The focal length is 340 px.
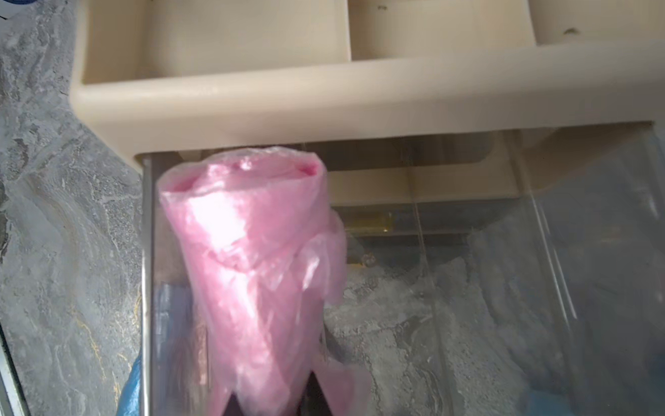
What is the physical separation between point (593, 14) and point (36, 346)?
0.464 meters

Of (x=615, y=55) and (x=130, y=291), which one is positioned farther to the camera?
(x=130, y=291)

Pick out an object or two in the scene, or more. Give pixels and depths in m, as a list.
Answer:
- pink roll [256,268]: 0.074 m
- organiser [334,100]: 0.105 m

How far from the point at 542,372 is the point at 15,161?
1.920 ft

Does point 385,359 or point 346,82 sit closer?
point 346,82

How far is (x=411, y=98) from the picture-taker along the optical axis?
106mm

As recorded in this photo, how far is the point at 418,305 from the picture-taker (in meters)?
0.332

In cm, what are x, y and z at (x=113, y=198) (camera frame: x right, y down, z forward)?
(-24.5, -1.0, 34.4)

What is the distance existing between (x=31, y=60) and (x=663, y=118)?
1.954 feet

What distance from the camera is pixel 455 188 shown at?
0.635 feet

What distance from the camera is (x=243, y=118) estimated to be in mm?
108

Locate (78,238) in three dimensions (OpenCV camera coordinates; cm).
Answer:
(-27.6, 3.2, 33.0)

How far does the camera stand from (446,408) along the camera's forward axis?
0.310 metres

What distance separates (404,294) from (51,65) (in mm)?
506

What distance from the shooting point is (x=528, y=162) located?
0.193 meters

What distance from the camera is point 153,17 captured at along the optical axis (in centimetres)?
13.3

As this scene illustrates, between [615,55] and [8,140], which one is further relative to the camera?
[8,140]

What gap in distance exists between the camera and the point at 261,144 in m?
0.123
